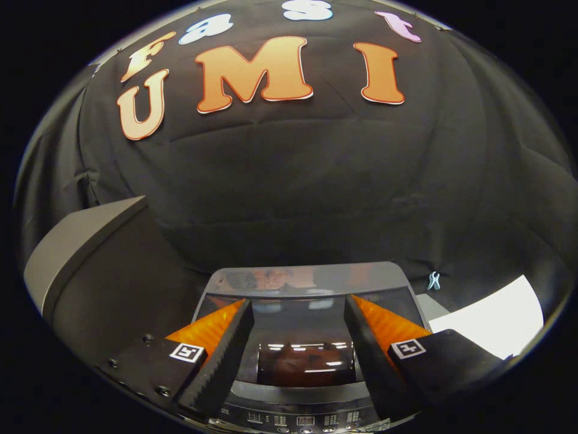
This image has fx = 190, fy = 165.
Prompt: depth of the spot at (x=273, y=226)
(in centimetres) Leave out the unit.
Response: 70.0

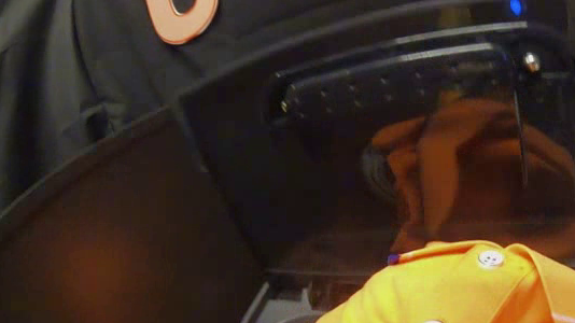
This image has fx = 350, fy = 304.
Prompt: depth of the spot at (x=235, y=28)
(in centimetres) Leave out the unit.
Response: 72.9

